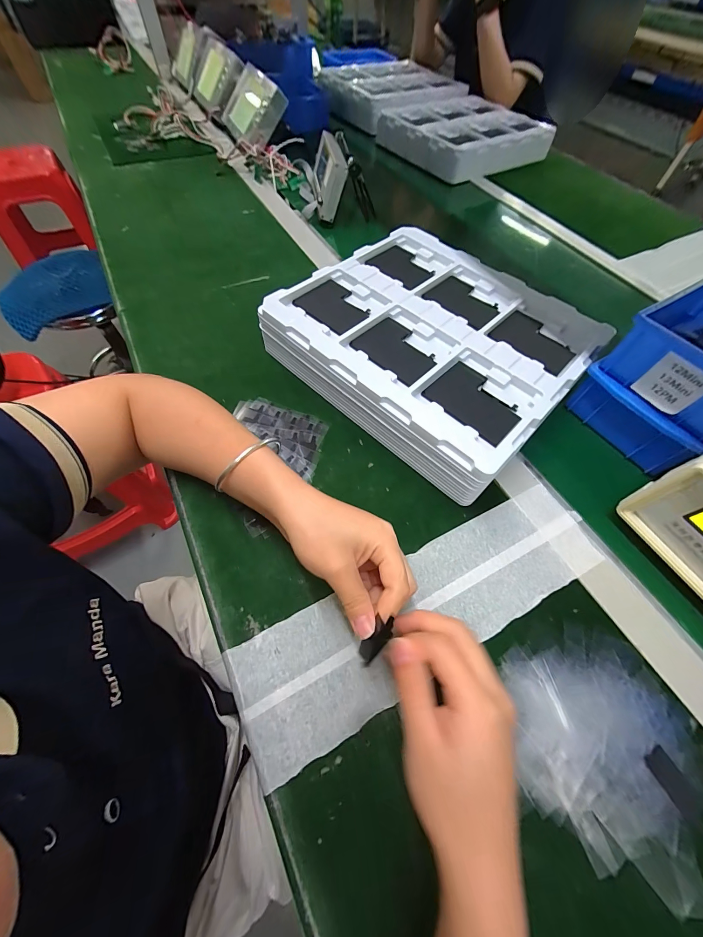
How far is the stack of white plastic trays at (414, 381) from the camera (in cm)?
39.4
